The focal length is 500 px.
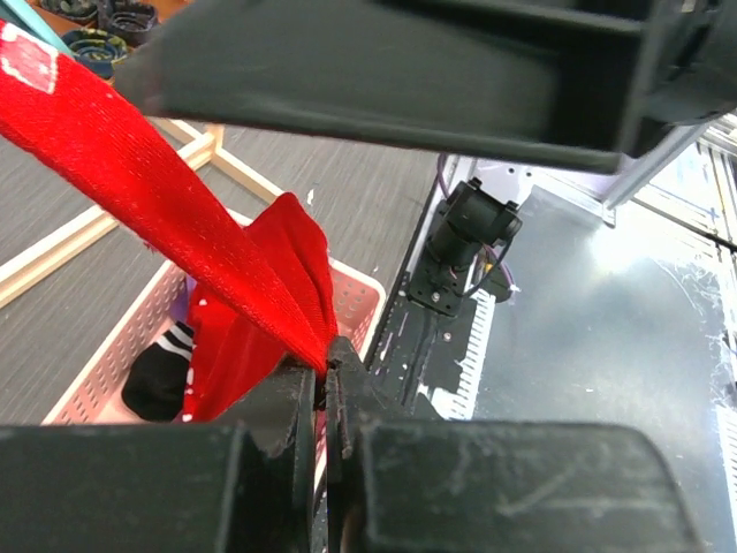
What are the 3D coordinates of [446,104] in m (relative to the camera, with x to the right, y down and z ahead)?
(0.012, -0.028, 0.081)

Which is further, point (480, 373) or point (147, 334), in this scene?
point (480, 373)

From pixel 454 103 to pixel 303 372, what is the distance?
61mm

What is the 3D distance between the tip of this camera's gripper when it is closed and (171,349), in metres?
0.387

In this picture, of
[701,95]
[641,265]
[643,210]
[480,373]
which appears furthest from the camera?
[643,210]

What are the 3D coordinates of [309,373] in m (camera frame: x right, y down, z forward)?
(-0.013, 0.021, 0.105)

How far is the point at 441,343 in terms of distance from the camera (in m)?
0.616

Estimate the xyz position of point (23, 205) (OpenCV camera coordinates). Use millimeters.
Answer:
(-390, -80, 528)

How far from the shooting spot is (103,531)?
0.029 meters

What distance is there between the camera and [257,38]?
0.067 metres

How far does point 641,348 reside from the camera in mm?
733

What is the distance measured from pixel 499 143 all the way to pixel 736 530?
2.413ft

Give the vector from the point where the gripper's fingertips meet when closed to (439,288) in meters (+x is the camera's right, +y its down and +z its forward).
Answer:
(0.106, -0.003, 0.509)

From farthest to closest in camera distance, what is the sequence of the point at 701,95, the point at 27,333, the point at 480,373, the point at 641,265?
the point at 641,265 > the point at 480,373 > the point at 27,333 > the point at 701,95

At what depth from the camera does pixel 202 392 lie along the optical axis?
0.415 m

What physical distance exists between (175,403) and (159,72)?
41.7cm

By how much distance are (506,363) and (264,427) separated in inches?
23.46

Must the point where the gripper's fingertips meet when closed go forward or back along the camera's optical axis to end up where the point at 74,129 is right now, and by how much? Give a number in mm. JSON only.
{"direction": "back", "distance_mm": 70}

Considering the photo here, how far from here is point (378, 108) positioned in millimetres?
77

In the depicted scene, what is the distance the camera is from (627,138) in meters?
0.089

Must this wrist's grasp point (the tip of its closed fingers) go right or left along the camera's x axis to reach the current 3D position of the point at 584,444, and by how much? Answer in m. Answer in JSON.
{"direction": "right", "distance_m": 0.030}

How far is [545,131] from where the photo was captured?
90 millimetres

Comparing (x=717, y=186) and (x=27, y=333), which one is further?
(x=717, y=186)

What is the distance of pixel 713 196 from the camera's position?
1.063 meters

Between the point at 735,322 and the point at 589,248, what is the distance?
0.264 metres

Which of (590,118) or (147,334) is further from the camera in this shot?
(147,334)

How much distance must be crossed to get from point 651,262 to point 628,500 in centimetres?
94.5
